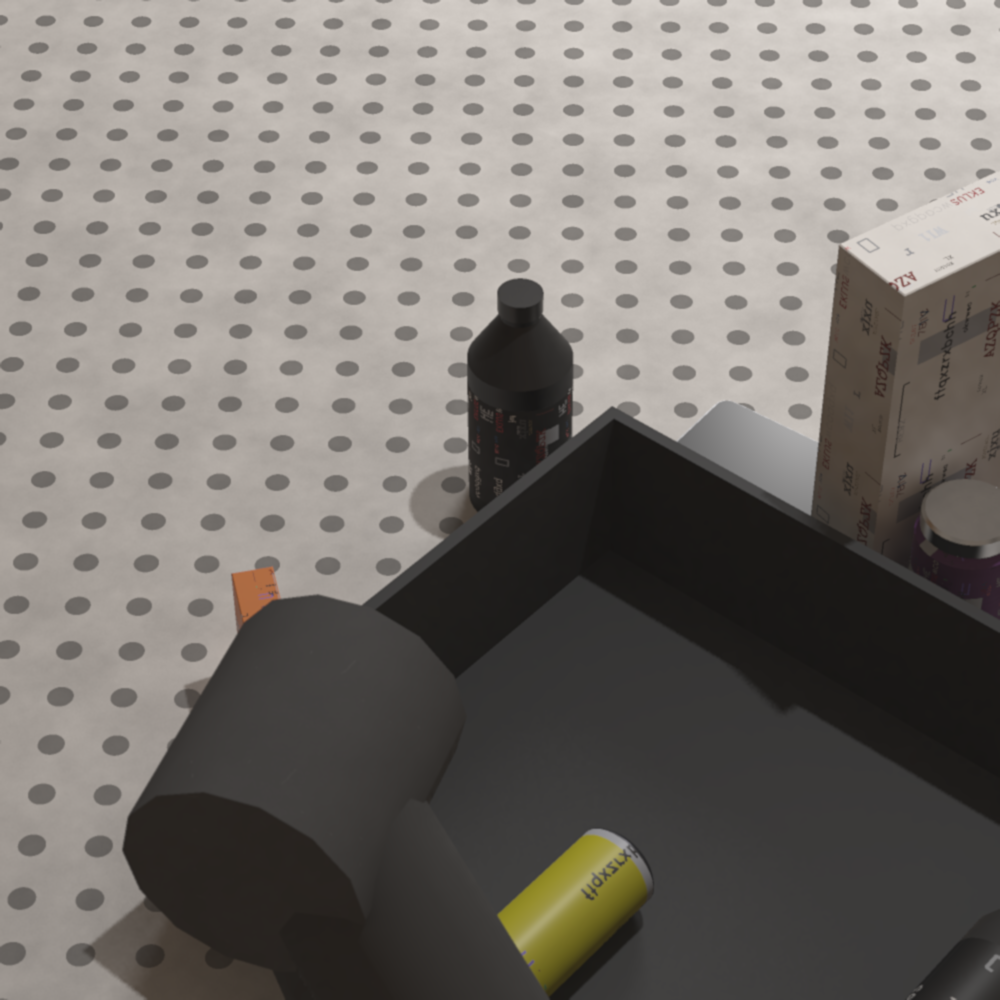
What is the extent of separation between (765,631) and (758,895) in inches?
8.19

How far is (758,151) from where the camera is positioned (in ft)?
7.02

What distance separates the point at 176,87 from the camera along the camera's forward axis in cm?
220.5

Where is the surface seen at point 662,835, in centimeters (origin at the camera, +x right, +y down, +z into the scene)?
(9.8, 20.1, 162.9)

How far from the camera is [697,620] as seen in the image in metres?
1.76

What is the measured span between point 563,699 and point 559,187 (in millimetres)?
540

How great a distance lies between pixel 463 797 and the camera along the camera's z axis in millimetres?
1652

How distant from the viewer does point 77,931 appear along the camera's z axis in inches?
62.30

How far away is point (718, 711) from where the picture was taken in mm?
1702

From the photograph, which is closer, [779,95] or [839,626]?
[839,626]

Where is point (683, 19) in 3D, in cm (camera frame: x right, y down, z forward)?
(15.4, -40.3, 227.5)

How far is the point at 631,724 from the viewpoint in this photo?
1.70 m

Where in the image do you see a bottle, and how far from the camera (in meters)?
(516,392), 1.745 meters

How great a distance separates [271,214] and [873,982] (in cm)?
82.3

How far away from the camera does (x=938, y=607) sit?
1614 millimetres

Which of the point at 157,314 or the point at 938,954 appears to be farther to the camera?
the point at 157,314

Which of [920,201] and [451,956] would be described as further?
[920,201]

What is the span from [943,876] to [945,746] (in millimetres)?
103
